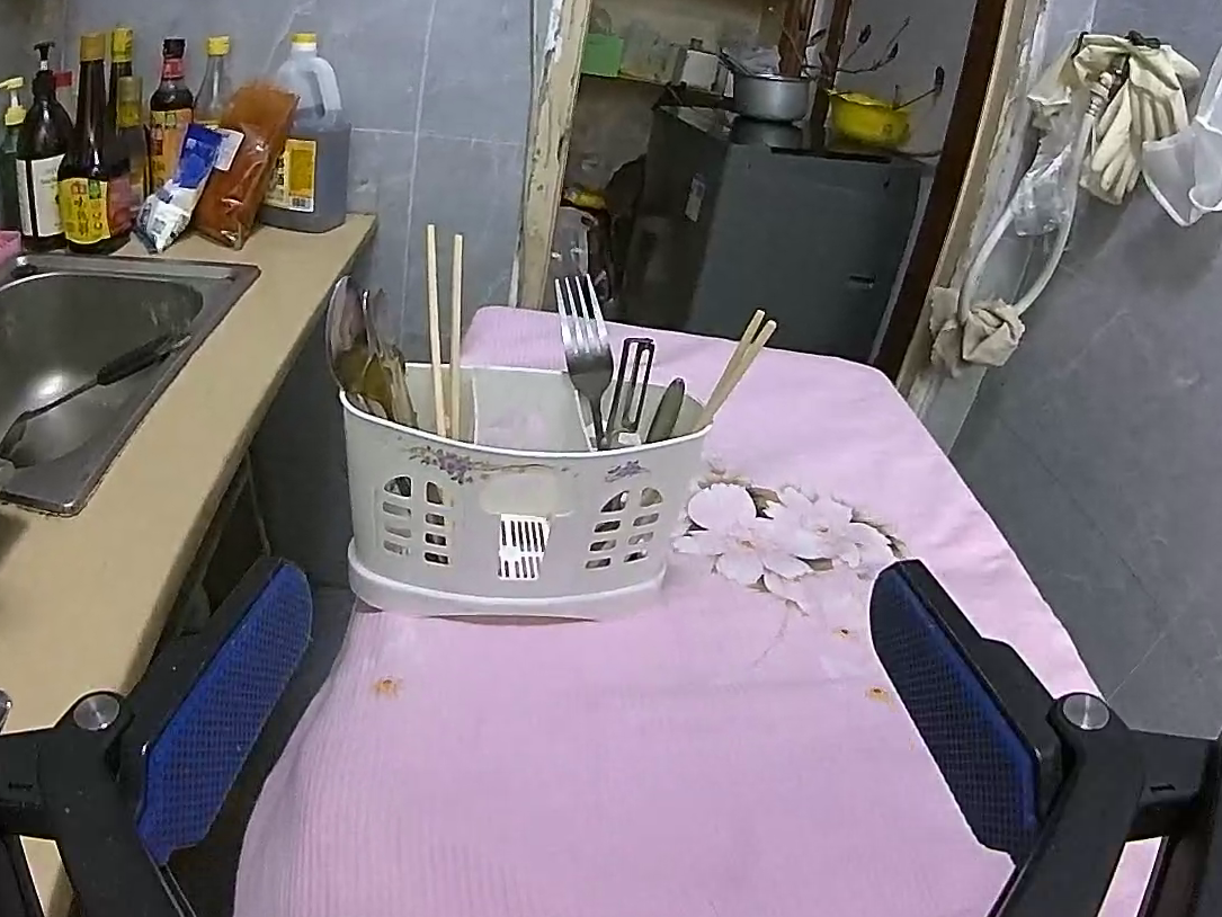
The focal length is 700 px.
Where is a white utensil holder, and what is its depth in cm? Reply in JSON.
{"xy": [524, 521], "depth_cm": 33.3}
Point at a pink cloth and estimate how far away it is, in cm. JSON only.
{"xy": [680, 821], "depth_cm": 26.7}
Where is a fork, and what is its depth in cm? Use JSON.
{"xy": [580, 312], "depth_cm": 38.1}
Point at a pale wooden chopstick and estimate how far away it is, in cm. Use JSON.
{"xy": [443, 373], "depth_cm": 36.1}
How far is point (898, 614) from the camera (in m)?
0.097
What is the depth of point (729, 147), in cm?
127.7
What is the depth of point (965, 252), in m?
1.032
